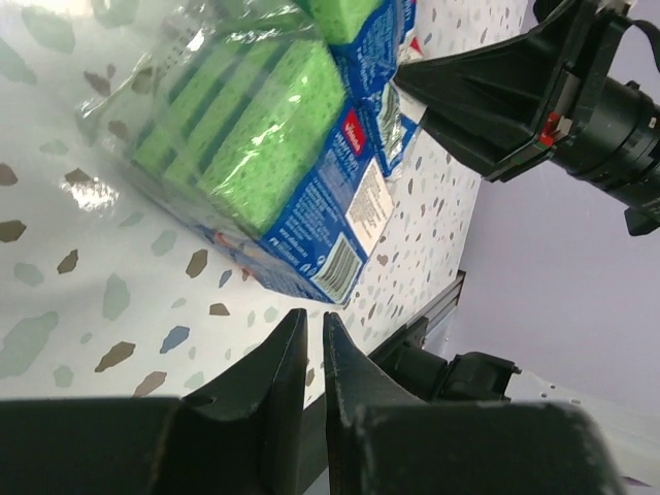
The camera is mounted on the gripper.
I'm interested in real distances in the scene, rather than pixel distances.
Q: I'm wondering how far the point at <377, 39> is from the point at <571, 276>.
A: 64.0 centimeters
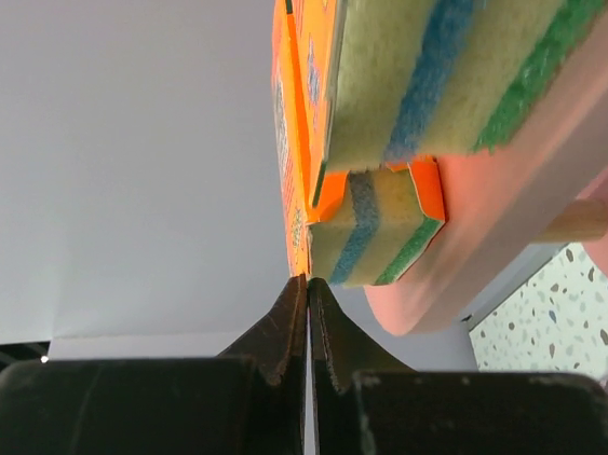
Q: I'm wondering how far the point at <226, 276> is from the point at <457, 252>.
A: 64.5 centimeters
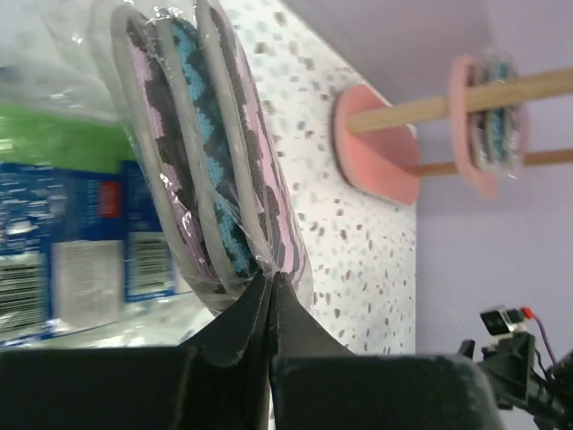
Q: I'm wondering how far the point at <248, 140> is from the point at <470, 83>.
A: 42.9 centimeters
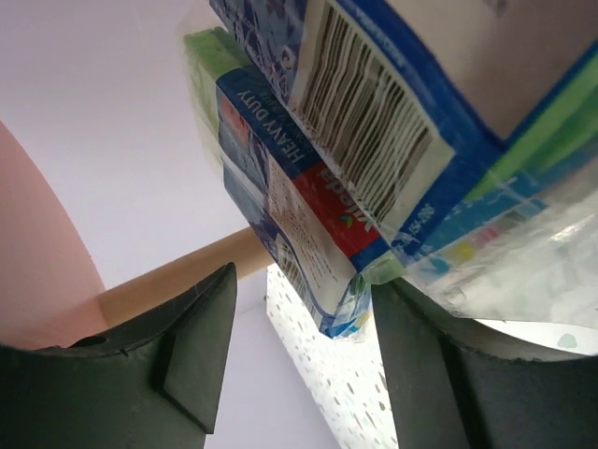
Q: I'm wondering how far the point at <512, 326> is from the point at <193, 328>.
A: 16.3 centimeters
